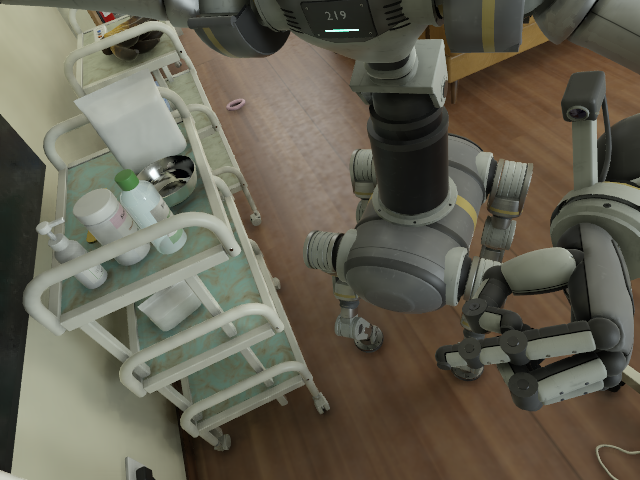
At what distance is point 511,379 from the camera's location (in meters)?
0.22

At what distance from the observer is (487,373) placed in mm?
1318

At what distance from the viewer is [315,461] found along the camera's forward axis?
4.154 ft

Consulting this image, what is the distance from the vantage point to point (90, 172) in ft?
3.50

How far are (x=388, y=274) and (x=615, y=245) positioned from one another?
713 millimetres

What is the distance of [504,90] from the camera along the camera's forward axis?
2194 mm

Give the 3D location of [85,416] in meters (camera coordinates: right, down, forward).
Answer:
(-0.486, 0.366, 0.917)

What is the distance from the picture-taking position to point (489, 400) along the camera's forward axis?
4.158ft

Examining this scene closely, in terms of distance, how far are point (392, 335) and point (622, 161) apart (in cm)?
124.0

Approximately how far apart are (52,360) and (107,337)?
136mm

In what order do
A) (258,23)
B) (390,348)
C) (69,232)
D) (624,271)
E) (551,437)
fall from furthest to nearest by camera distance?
1. (390,348)
2. (551,437)
3. (69,232)
4. (258,23)
5. (624,271)

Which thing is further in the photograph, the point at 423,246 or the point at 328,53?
the point at 328,53

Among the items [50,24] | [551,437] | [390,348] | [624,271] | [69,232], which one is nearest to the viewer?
[624,271]

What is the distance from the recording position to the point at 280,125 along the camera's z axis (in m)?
2.44

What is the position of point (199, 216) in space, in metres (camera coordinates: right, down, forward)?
(-0.197, -0.038, 0.723)

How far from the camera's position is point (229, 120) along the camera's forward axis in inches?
102.32

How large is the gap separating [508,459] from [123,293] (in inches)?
41.07

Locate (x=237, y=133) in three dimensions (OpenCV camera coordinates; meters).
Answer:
(-0.464, -0.599, 2.488)

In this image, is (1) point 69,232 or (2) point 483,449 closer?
(1) point 69,232

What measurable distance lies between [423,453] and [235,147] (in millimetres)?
1772

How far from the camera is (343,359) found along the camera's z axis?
4.762 feet

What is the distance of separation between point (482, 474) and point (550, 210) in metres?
0.98

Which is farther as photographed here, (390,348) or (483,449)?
(390,348)
